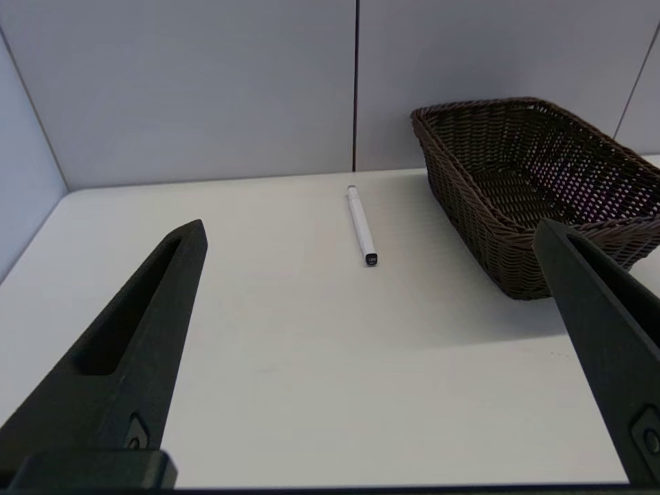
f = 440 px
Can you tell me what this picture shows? A white table with a white, black-ended marker and a dark brown woven basket on it, seen between two dark gripper fingers with pale panels behind.
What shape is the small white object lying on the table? It is long, thin and roughly cylindrical, like a pen.
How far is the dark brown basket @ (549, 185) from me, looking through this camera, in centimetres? 56.0 centimeters.
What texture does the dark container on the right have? A woven, wicker-like texture
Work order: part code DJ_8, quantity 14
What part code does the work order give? DJ_8
